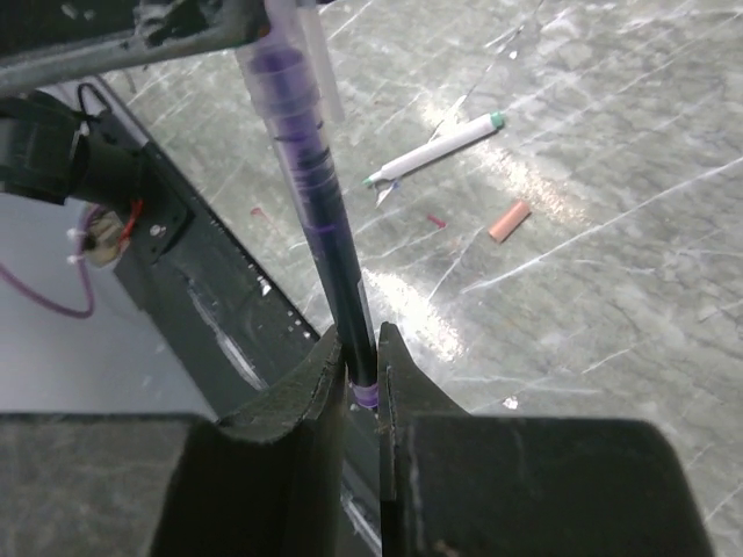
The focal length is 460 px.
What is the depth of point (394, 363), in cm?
10.4
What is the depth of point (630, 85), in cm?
29.0
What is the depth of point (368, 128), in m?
0.371
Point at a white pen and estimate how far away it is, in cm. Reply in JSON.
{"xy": [485, 124], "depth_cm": 32.0}
